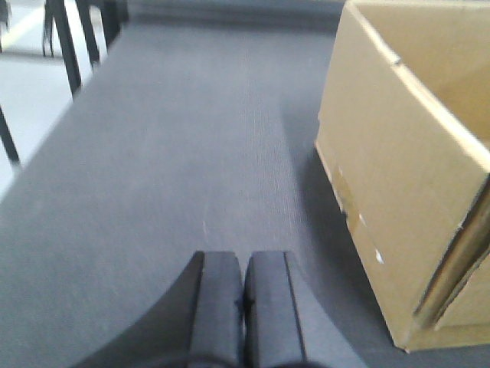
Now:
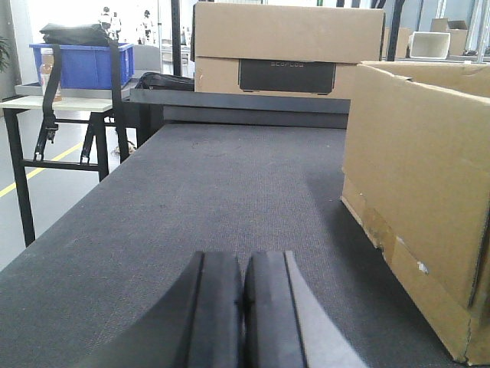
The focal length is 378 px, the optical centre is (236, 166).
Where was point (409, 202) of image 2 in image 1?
[376, 193]
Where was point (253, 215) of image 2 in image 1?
[224, 166]
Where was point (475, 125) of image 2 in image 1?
[452, 168]
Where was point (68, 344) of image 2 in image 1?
[46, 338]
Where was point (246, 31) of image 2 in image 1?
out of view
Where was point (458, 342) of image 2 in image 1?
[400, 333]
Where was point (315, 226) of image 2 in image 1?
[286, 181]
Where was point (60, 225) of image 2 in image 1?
[25, 184]
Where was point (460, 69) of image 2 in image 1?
[460, 8]
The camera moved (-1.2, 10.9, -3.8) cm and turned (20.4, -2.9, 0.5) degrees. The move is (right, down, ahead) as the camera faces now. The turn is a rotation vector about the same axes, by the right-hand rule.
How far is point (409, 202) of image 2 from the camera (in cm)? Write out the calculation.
Match in image 1: (376, 193)
Lens distortion: small
Corrected for the turn = (376, 193) rotated by (-20.4, 2.9, -0.5) degrees = (414, 339)
Shift in y = 339 - 202 = 137 px
Pixels from centre = 339 - 166 = 173 px
Depth = (focal length × move down - pixels from centre × move ahead) / shift = (378 × 10.9 - 173 × (-3.8)) / 137 = (4120.2 - (-657.4)) / 137 = 4777.6 / 137 = 34.9 cm
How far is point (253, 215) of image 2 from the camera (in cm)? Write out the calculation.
Match in image 1: (224, 166)
Lens distortion: small
Corrected for the turn = (224, 166) rotated by (-20.4, 2.9, -0.5) degrees = (244, 307)
Shift in y = 307 - 215 = 92 px
Pixels from centre = 307 - 166 = 141 px
Depth = (focal length × move down - pixels from centre × move ahead) / shift = (378 × 10.9 - 141 × (-3.8)) / 92 = (4120.2 - (-535.8)) / 92 = 4656 / 92 = 50.6 cm
